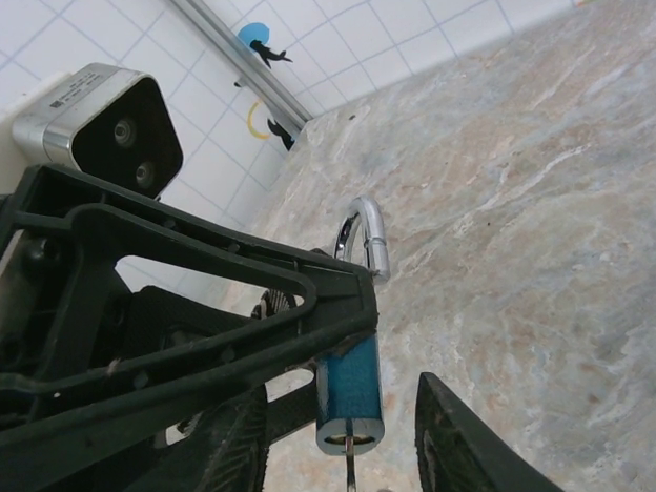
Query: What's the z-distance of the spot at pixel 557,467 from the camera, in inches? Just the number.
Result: 8.2
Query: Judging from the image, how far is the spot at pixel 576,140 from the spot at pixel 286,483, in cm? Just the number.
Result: 35.2
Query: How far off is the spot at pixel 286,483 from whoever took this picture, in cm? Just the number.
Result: 32.0
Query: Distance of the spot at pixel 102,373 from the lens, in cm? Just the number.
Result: 6.8
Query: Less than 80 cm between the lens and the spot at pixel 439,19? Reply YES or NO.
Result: YES
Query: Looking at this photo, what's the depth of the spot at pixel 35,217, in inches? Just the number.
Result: 3.2
